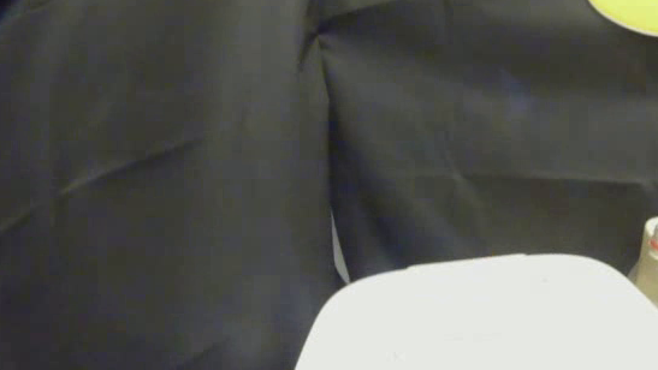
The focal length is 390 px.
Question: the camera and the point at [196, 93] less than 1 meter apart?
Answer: Yes.

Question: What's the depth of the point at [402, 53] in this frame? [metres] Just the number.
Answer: 0.743

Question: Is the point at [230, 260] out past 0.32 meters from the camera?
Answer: Yes.

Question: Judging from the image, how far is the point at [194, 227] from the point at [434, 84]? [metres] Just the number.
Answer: 0.534

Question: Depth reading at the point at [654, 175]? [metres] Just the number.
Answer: 0.456

